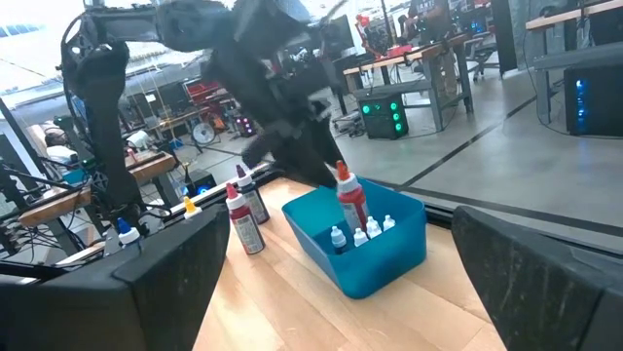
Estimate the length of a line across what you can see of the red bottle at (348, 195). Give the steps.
Actual span ≈ 2.9 cm
Endpoints: (339, 199), (362, 191)
Span in pixels = √((362 − 339)² + (199 − 191)²) = 24 px
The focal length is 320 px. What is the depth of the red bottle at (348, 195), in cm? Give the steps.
Distance = focal length × actual span / span in pixels = 320 × 2.9 / 24 = 38.7 cm
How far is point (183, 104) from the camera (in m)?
4.013
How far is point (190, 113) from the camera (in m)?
4.069
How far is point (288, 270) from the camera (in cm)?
43.4
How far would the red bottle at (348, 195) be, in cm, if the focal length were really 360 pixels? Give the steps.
Distance = focal length × actual span / span in pixels = 360 × 2.9 / 24 = 43.5 cm
